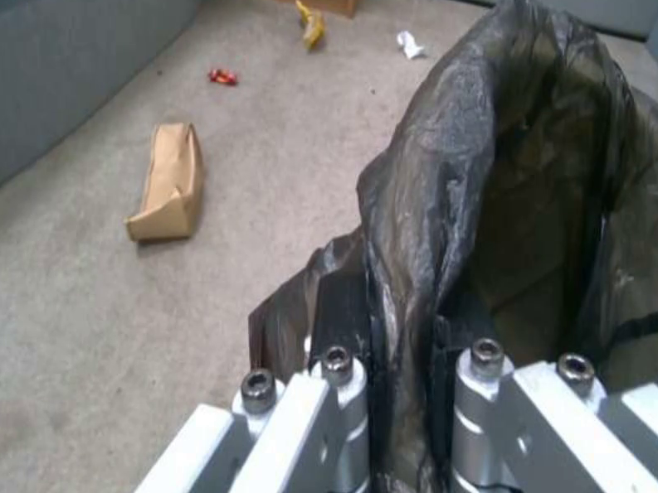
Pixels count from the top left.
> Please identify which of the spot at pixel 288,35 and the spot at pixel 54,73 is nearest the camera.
the spot at pixel 54,73
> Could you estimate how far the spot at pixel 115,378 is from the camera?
about 0.491m
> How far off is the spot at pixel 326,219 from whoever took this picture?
about 0.670m
